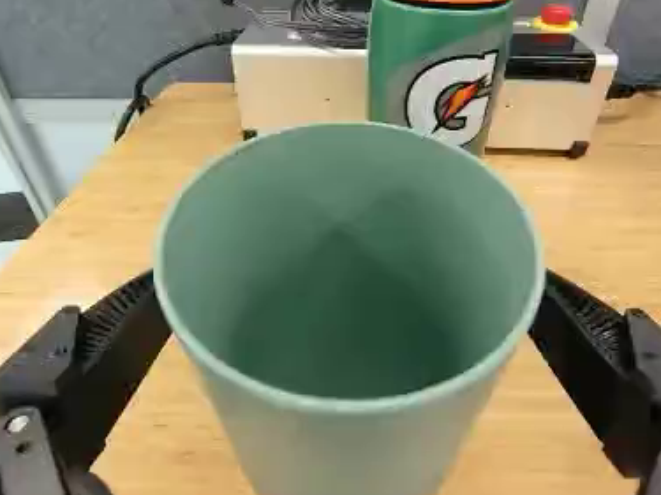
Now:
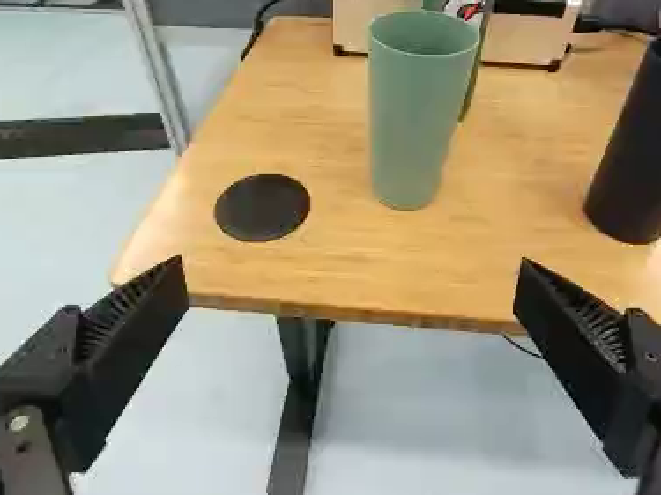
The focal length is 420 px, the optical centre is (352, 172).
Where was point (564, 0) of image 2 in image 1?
[591, 58]
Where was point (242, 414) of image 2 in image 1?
out of view
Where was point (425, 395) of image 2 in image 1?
out of view
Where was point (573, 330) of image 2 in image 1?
on the gripper
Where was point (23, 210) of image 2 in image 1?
out of view
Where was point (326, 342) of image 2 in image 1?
out of view
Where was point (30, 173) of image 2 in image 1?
out of view
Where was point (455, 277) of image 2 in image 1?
out of view
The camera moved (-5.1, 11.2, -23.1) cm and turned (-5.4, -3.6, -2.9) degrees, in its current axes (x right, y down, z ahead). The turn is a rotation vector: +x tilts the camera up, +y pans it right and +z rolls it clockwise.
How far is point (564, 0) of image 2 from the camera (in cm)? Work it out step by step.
In image 1: (591, 58)
Lens distortion: small
Without the rotation = (591, 58) rotated by (5.4, 3.6, 2.9) degrees = (642, 23)
Disparity in x = 642 - 564 = 78 px
Pixels from centre = 642 - 352 = 290 px
Depth = (focal length * move right - pixels from centre * move ahead) / disparity = (420 * (-5.1) - 290 * (-23.1)) / 78 = (-2142 - (-6699)) / 78 = 4557 / 78 = 58.4 cm
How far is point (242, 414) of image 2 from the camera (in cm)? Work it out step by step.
In image 1: out of view, so can't triangulate
Depth ≈ 85.1 cm
